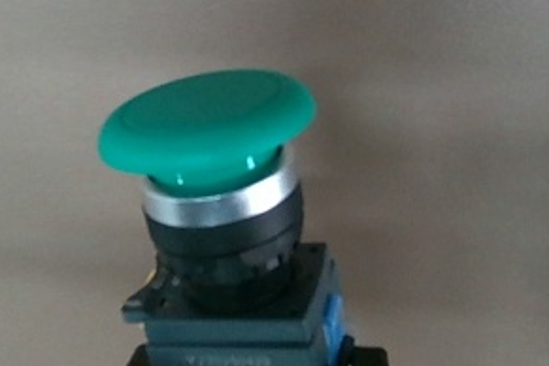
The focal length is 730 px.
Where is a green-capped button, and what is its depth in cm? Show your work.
Position in the image: (204, 133)
Edges: (100, 155), (313, 112)
Span in the image = √((313 − 100)² + (155 − 112)²) = 217 px
Actual span ≈ 3.8 cm
Distance from the camera = focal length × actual span / span in the image = 730 × 3.8 / 217 = 12.8 cm
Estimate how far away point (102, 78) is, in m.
0.242
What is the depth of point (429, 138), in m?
0.238
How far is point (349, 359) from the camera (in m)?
0.150
